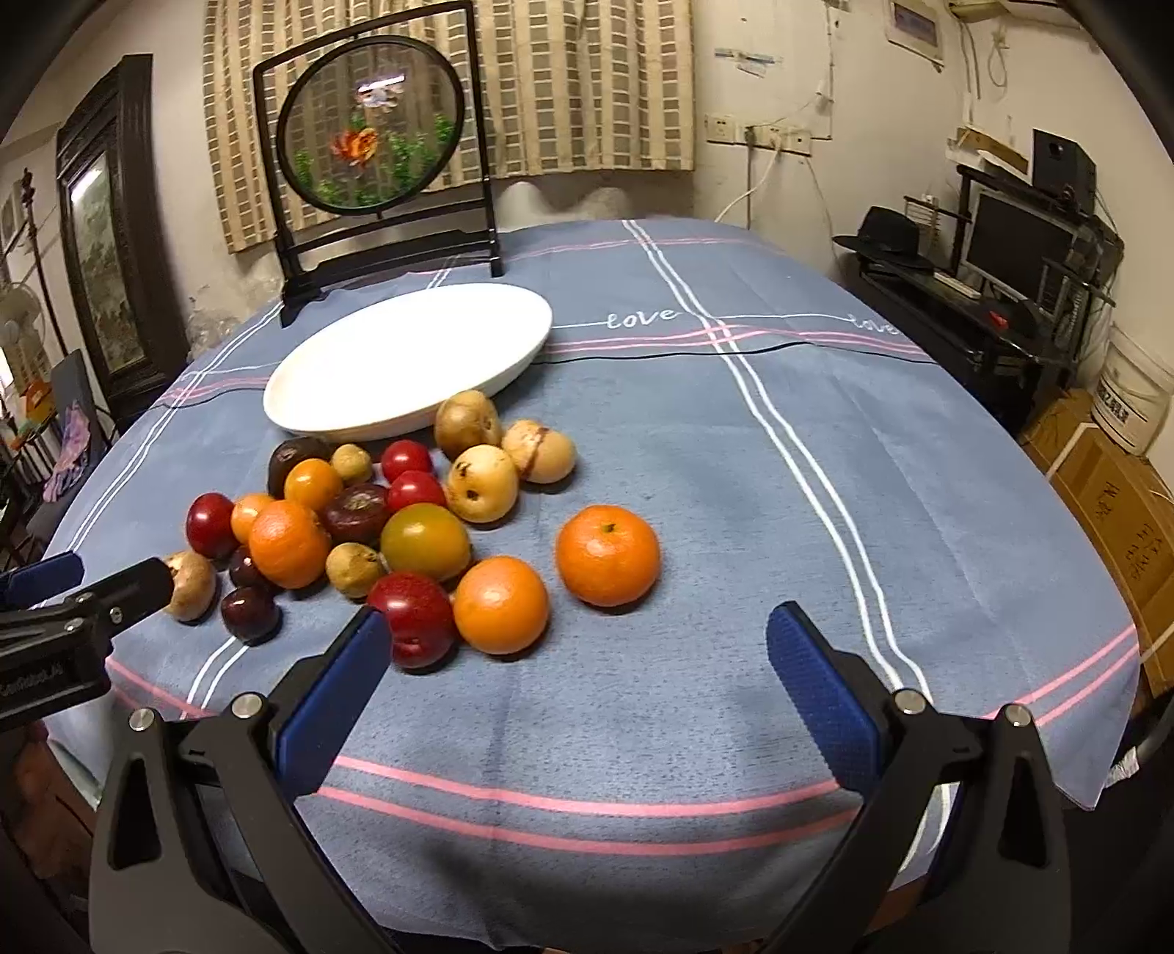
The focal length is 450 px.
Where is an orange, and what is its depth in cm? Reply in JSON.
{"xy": [605, 551], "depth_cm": 17.4}
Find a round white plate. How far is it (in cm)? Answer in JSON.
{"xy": [373, 376], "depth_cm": 36.1}
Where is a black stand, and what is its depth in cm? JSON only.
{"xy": [303, 286], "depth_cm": 58.4}
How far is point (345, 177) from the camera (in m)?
0.496
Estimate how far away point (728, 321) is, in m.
0.385
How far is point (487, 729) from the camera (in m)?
0.143
